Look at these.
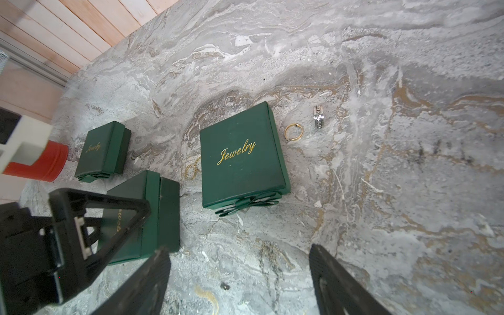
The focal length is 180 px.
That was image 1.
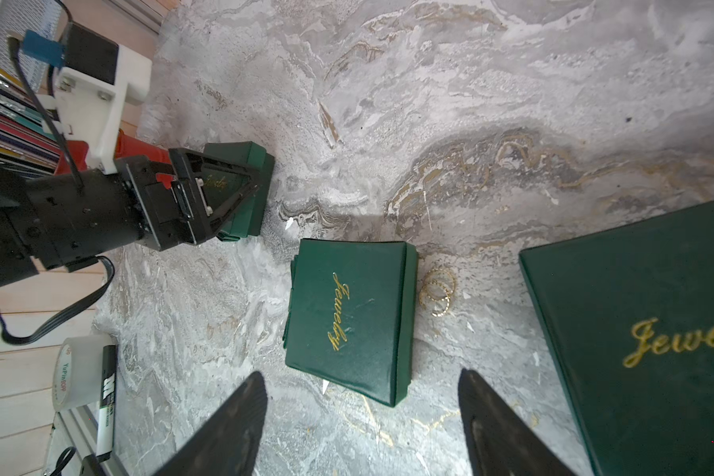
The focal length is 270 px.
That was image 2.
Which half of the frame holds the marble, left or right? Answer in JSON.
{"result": "right"}
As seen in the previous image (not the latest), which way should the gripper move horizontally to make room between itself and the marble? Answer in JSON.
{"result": "left"}
